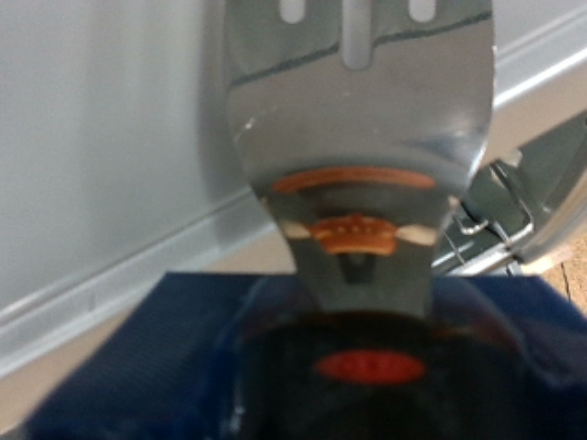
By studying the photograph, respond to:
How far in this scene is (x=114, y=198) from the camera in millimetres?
121

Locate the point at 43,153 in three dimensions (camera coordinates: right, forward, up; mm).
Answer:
(-57, 124, 14)

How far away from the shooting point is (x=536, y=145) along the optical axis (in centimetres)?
21.9

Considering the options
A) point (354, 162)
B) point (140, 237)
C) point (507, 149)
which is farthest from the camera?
point (507, 149)

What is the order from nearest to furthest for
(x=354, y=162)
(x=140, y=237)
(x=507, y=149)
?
(x=354, y=162), (x=140, y=237), (x=507, y=149)

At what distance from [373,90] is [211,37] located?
0.050m

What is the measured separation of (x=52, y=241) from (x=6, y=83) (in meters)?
0.040

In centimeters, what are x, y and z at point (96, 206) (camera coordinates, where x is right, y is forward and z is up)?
(-4.4, 12.1, 0.3)

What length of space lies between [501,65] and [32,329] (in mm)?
119

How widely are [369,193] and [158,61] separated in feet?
0.210

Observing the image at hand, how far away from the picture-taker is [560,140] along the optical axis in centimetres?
20.4

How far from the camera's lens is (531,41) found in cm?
13.4

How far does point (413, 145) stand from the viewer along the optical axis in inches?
3.85

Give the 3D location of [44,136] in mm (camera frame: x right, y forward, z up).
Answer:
(-57, 125, 18)

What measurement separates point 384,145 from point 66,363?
0.083 m

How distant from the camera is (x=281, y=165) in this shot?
0.100 metres

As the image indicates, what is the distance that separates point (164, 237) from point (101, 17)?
0.183 ft

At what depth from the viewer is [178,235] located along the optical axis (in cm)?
12.0

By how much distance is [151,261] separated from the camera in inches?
4.66

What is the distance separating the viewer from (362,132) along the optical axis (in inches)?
3.85

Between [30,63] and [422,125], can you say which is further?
[30,63]

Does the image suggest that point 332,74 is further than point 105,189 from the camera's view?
No

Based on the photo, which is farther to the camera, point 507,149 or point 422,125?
point 507,149
